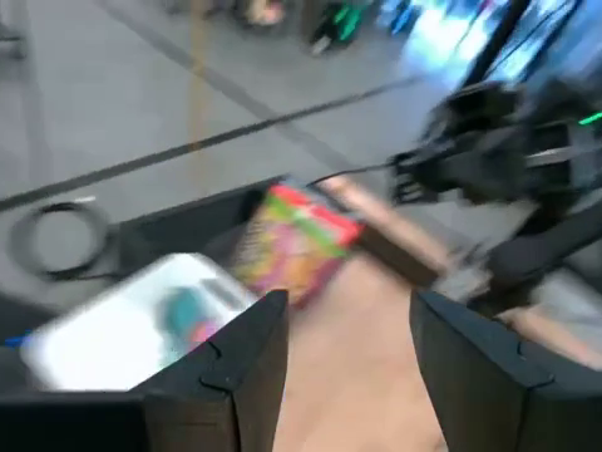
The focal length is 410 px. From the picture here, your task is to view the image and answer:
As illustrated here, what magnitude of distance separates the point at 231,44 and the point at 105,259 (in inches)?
107.54

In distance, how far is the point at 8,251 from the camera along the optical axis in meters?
1.465

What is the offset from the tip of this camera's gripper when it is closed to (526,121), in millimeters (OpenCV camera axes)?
(200, -119, 267)

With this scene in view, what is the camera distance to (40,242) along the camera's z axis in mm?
1504

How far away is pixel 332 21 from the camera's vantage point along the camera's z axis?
168.72 inches

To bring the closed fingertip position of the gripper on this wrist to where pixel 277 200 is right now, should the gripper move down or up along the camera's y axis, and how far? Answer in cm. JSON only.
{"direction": "up", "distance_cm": 5.3}

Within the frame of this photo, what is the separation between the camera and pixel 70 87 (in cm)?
236.0

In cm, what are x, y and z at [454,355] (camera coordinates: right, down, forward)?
(3.0, 2.6, 7.9)

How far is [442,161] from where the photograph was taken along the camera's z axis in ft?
1.227

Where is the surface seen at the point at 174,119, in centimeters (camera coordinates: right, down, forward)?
(-75.8, -63.8, 246.0)

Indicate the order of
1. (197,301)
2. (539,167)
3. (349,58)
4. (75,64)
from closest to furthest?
1. (539,167)
2. (197,301)
3. (75,64)
4. (349,58)

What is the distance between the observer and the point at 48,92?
2.257 m

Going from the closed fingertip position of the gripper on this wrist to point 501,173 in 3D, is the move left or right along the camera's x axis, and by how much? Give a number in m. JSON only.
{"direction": "right", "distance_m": 0.162}

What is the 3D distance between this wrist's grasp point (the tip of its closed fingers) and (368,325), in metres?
0.517

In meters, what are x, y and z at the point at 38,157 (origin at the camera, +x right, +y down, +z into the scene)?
(-1.201, -0.312, 1.867)

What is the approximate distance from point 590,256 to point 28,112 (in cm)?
243.7

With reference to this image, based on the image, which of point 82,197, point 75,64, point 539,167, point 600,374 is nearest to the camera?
point 600,374

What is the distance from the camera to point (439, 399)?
88 millimetres

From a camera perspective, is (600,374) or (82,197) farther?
(82,197)

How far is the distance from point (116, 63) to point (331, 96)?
1.680m

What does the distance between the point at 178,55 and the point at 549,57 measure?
2912 millimetres

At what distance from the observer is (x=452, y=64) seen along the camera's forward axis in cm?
482.5

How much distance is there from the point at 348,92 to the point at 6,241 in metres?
2.939

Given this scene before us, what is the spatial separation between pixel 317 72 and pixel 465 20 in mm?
2067

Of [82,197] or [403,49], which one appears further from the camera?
[403,49]

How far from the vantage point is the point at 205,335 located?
0.489 m

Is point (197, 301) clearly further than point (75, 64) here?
No
